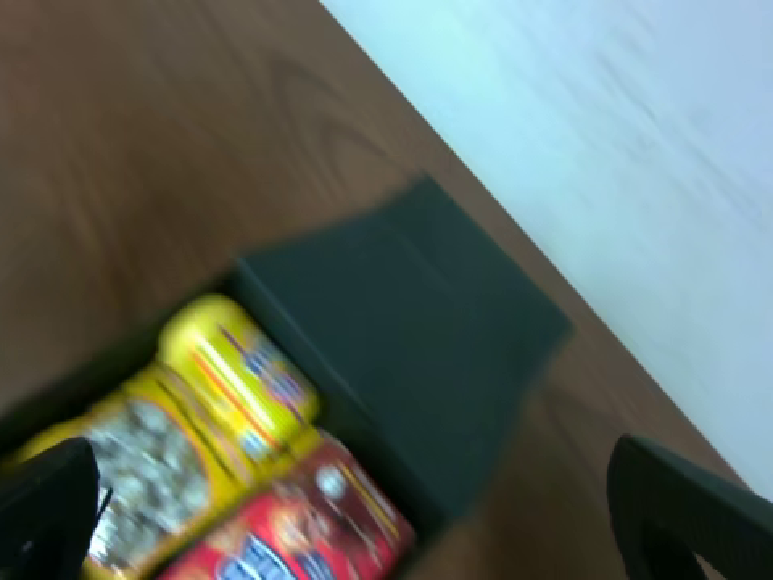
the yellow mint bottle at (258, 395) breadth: 52 mm
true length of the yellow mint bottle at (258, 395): 98 mm
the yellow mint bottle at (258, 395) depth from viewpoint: 297 mm
